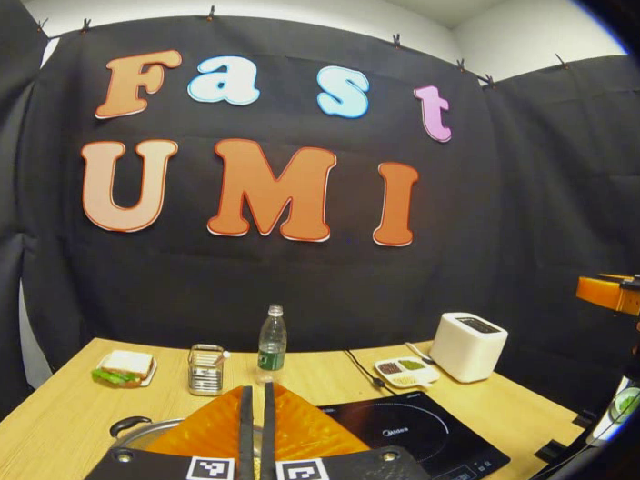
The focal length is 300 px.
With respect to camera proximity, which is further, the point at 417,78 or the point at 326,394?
the point at 417,78

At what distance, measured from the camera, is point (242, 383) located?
585 mm

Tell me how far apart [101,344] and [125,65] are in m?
1.005

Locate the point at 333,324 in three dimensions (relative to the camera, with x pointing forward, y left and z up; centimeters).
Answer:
(92.2, -5.2, -31.1)

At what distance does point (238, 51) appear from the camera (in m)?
0.729

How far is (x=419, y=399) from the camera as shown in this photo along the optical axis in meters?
0.486

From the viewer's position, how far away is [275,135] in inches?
31.28

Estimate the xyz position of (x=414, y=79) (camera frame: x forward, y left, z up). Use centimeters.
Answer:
(92.7, -40.3, 68.8)

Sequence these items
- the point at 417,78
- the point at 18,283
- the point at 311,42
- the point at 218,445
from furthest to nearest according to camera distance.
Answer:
the point at 417,78 → the point at 311,42 → the point at 18,283 → the point at 218,445

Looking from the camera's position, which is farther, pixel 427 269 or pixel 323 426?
pixel 427 269

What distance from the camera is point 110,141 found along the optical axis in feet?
2.108

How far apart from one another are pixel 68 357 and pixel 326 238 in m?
1.019

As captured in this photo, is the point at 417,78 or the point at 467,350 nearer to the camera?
the point at 467,350

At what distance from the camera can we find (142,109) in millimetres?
664

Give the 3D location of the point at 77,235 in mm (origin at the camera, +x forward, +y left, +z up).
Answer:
(646, 714, 16)

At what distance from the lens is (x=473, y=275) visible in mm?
1096

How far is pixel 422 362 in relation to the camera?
711 millimetres

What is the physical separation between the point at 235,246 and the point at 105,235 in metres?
0.399

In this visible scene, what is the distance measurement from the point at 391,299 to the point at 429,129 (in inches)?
28.05

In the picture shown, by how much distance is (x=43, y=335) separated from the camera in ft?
1.925

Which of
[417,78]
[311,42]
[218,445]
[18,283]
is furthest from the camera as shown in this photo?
[417,78]

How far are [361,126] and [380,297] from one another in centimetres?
63.8

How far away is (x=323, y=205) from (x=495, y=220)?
2.717 ft
